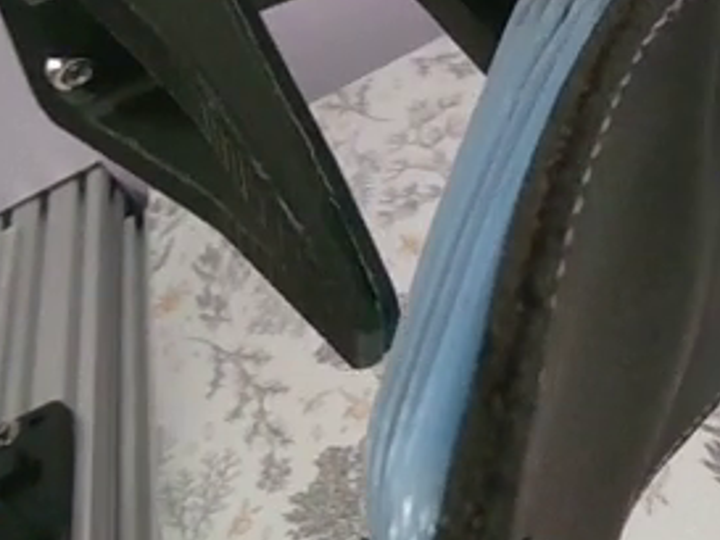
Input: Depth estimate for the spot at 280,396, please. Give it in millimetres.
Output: 557 millimetres
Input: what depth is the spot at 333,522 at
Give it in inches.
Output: 19.3 inches
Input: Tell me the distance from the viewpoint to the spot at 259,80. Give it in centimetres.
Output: 12.3 centimetres
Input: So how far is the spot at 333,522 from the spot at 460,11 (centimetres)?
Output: 35.1 centimetres
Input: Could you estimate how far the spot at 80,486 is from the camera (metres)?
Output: 0.576 metres
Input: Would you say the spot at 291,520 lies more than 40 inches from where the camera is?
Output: no
